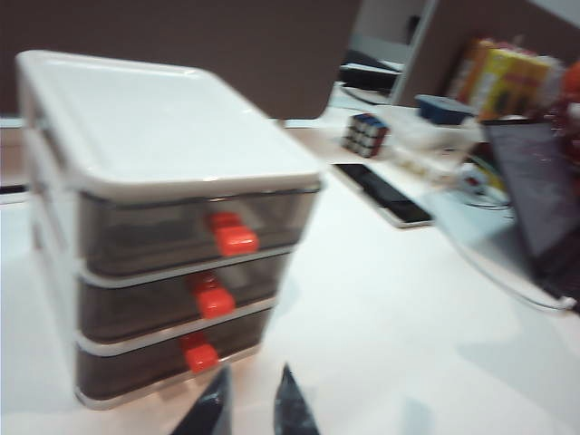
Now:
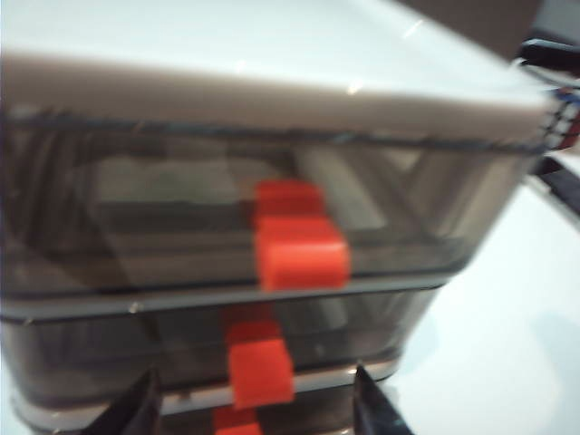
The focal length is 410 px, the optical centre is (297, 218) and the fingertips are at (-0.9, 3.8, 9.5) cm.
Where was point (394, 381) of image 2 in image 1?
[277, 314]
